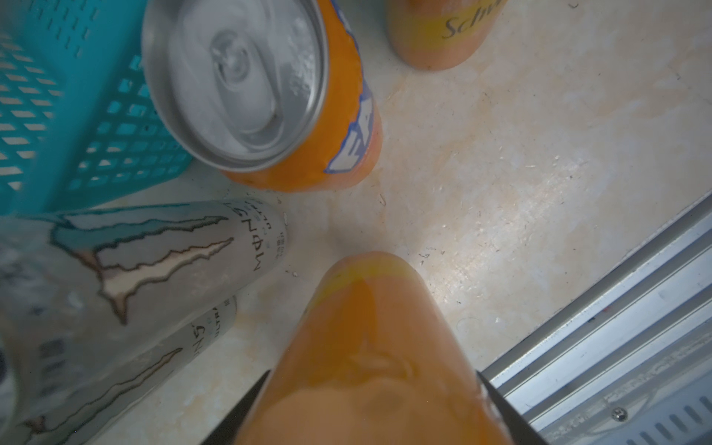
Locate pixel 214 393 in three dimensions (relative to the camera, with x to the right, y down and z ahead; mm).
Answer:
(-142, 141, 234)

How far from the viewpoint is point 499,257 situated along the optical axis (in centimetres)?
17.8

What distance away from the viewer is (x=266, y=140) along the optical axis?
6.8cm

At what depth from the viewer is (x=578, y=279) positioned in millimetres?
174

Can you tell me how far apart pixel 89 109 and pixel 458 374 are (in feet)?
0.508

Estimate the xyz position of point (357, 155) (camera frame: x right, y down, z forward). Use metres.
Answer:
(-0.003, -0.029, 0.099)

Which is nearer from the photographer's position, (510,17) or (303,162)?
(303,162)

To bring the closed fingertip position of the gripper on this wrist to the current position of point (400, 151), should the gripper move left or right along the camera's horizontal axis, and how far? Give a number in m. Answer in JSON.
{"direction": "right", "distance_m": 0.025}

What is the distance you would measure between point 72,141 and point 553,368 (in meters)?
0.296

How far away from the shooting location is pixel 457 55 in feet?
0.445

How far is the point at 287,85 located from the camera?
0.213ft

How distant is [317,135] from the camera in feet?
0.227

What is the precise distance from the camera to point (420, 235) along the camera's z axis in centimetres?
18.1

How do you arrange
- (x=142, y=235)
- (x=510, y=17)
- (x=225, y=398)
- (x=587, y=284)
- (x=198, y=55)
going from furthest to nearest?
(x=225, y=398) > (x=587, y=284) > (x=510, y=17) > (x=142, y=235) > (x=198, y=55)

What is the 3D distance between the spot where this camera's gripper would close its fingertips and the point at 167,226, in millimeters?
97

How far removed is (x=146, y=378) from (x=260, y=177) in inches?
5.52

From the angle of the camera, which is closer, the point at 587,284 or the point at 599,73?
the point at 599,73

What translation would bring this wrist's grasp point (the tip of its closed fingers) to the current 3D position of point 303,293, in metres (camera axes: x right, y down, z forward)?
(-0.049, -0.005, 0.106)

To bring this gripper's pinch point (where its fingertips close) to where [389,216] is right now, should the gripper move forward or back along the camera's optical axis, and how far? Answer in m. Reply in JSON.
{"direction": "forward", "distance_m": 0.086}

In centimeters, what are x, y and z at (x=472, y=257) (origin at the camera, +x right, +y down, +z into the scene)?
(7.8, 1.6, 18.0)

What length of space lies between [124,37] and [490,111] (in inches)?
6.99

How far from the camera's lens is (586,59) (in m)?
0.148

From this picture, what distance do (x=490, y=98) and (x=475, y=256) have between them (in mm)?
98

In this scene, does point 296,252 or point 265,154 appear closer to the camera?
point 265,154

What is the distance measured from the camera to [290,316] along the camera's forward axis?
0.207m

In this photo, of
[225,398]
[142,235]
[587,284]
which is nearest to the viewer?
[142,235]

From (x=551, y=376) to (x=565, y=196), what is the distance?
0.128 meters
